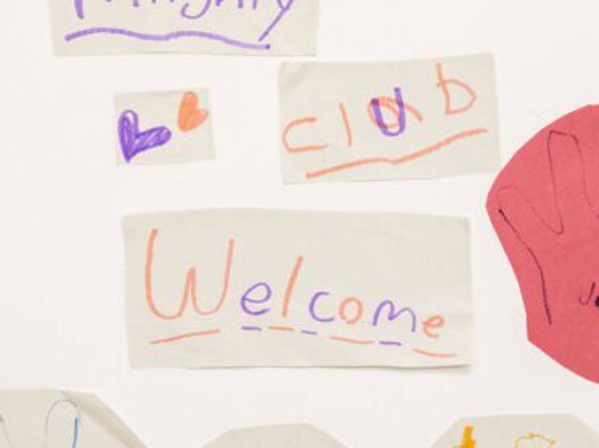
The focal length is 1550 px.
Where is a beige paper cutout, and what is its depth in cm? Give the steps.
Location: (297, 289)
Endpoints: (127, 286), (469, 293)
Size in the image = √((469 - 127)² + (293 - 286)²) = 342 px
Real size ≈ 20.6 cm
Depth = focal length · real size / size in the image = 1550 · 20.6 / 342 = 93.4 cm
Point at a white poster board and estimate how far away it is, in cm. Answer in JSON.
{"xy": [69, 193], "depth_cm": 92.6}
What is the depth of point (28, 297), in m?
0.923
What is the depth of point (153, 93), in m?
0.928
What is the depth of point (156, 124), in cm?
92.9
